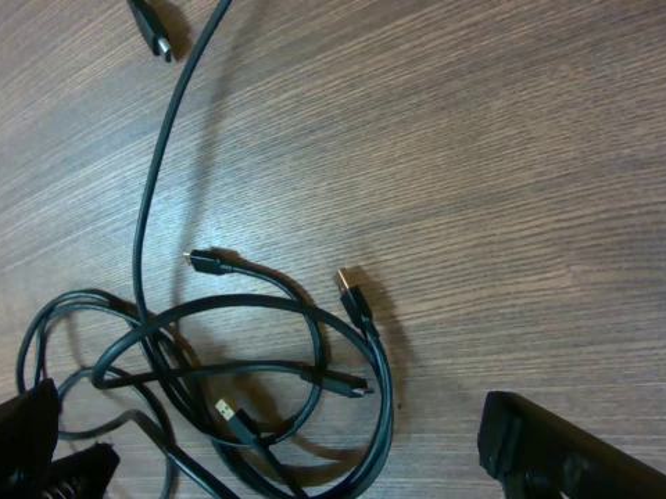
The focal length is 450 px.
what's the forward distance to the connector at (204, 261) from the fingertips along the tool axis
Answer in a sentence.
The gripper's remaining advance to be level with the connector at (204, 261) is 18 cm.
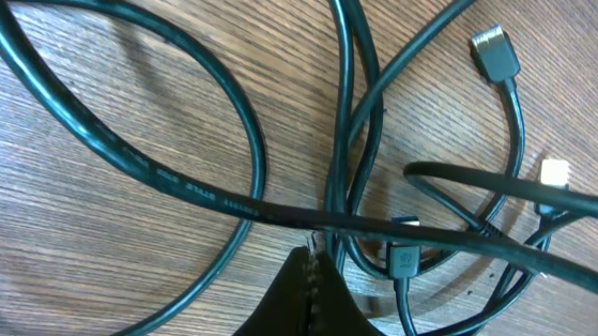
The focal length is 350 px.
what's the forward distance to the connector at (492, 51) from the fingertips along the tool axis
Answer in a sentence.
The gripper's remaining advance to be level with the connector at (492, 51) is 8 cm.
